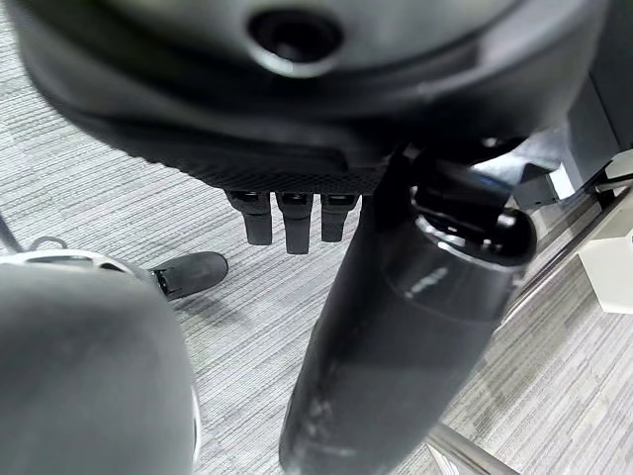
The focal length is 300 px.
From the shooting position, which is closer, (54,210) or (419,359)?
(419,359)

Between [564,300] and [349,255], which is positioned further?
[564,300]

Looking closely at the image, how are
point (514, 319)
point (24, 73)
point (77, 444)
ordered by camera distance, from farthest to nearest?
point (514, 319) → point (24, 73) → point (77, 444)

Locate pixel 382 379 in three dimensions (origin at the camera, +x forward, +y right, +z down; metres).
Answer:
(0.065, 0.012, 0.028)

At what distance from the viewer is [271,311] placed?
592 mm

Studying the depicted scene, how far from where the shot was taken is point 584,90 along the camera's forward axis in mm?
729

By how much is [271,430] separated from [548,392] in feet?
2.574

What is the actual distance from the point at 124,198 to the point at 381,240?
0.586 metres

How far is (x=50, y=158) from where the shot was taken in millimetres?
484

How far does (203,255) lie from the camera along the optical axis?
0.523 m

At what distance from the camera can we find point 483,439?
2.452 feet

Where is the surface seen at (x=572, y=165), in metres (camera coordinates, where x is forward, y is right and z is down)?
(0.686, 0.556, -0.191)

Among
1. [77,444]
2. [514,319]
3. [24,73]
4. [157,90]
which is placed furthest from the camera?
[514,319]

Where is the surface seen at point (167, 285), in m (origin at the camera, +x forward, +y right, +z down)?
(0.491, -0.262, 0.059)

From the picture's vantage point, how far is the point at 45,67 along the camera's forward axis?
0.052 metres

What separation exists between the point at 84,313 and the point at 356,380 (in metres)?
0.158

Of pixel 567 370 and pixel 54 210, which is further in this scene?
pixel 567 370

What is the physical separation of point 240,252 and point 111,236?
209mm

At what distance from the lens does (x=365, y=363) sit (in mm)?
65

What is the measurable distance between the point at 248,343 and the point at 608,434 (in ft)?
3.941

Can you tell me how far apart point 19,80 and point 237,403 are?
65.2cm

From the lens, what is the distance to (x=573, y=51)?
4.4 centimetres

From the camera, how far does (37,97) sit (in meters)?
0.483
